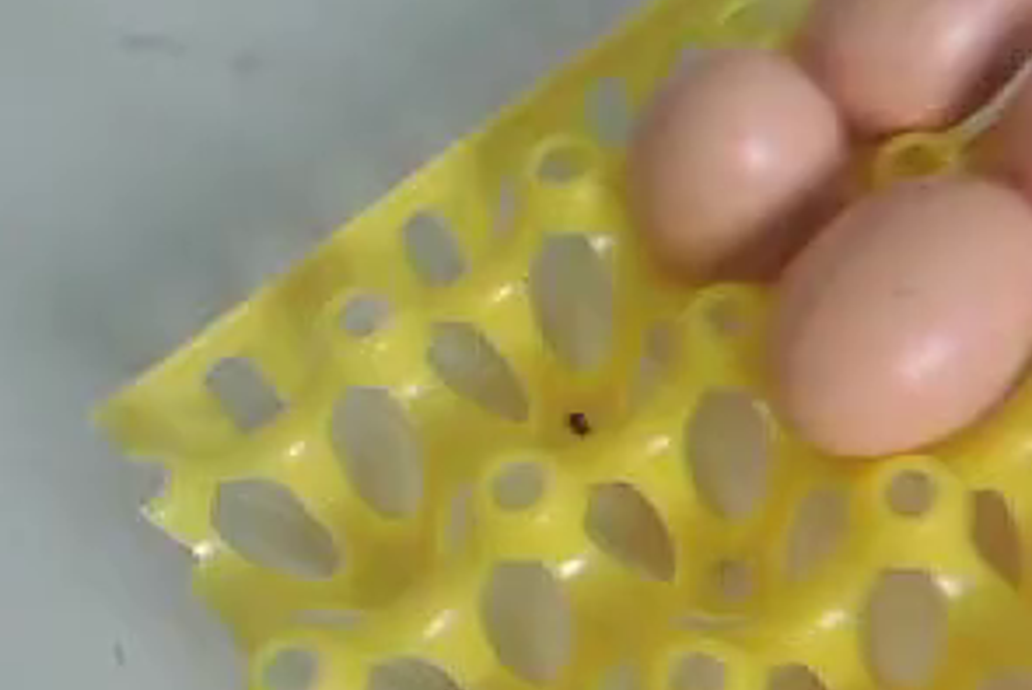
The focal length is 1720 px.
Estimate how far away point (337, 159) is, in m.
0.387
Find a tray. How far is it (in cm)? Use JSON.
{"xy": [470, 618], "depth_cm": 29.0}
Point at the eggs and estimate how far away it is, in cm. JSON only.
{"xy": [914, 313], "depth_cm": 27.8}
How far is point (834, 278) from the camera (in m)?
0.283
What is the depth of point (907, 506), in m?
0.289
